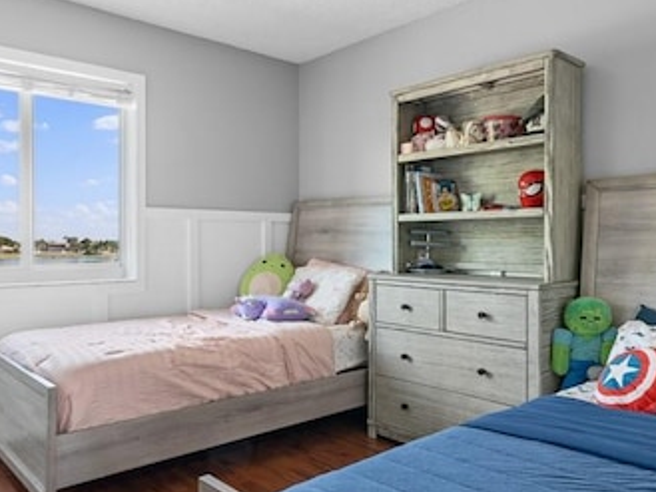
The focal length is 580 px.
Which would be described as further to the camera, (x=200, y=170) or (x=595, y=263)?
(x=200, y=170)

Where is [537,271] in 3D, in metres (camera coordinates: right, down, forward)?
(1.10, 0.14, 3.15)

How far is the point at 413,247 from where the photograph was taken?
3529mm

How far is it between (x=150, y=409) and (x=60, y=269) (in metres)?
1.42

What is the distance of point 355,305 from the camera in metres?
3.62

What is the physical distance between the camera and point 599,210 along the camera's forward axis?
2.85 m

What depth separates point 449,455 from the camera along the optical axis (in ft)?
5.16

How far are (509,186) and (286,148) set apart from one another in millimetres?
1894

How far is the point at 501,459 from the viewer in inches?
61.0

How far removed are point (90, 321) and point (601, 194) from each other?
2893mm

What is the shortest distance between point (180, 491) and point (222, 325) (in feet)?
3.16

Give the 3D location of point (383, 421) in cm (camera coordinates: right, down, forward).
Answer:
(30, 97, 323)

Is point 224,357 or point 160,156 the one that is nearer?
point 224,357

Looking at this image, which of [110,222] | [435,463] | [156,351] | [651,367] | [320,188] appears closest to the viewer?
[435,463]

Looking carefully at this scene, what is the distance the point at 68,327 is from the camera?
3171 mm

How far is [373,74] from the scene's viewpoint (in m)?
4.01

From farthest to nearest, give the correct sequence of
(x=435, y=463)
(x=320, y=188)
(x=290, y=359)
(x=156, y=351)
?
(x=320, y=188), (x=290, y=359), (x=156, y=351), (x=435, y=463)

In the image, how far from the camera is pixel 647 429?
5.78 ft

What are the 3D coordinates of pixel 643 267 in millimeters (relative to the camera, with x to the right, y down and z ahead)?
(1394, 99, 2662)

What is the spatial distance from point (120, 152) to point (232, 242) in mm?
984

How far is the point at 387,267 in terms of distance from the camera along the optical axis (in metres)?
3.80

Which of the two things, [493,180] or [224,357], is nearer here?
[224,357]

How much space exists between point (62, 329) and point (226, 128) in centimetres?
184
